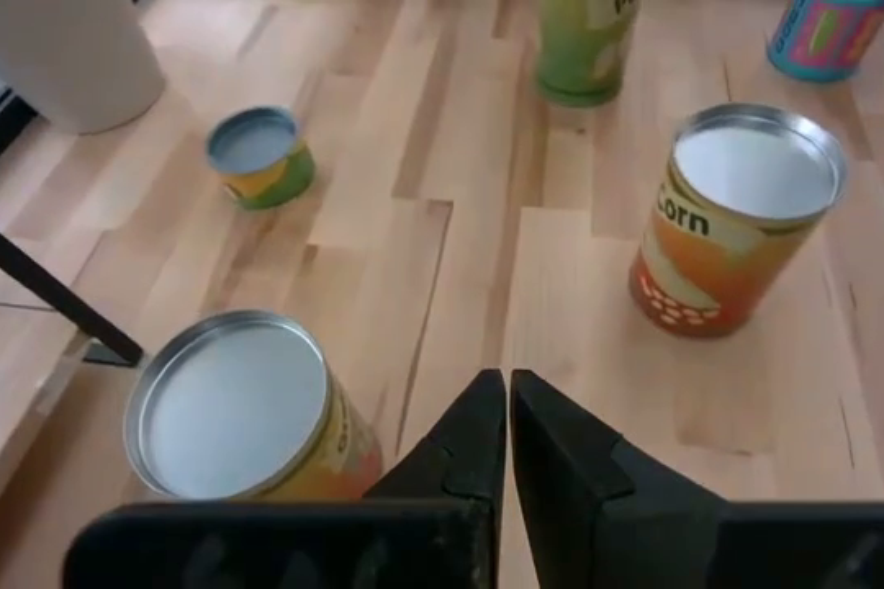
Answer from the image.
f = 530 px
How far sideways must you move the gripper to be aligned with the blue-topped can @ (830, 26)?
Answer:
24.3cm to the right.
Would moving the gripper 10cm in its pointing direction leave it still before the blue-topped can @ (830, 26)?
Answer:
Yep.
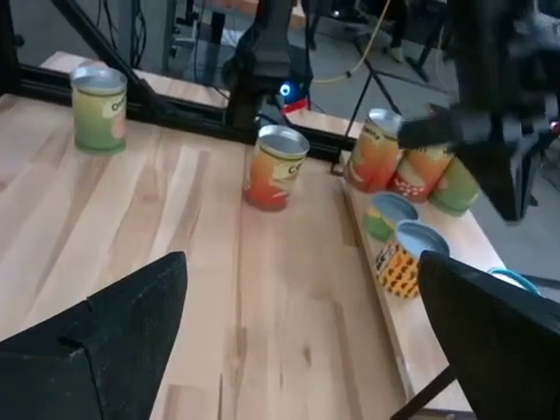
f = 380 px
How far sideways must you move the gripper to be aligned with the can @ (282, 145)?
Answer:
0.2cm to the left.
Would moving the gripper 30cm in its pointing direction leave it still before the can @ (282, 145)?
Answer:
Yep.
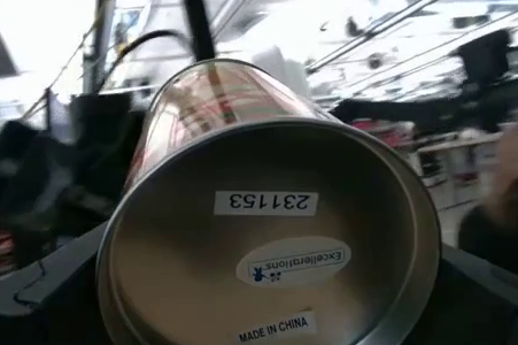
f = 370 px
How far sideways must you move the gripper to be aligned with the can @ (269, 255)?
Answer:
0.1cm to the right.
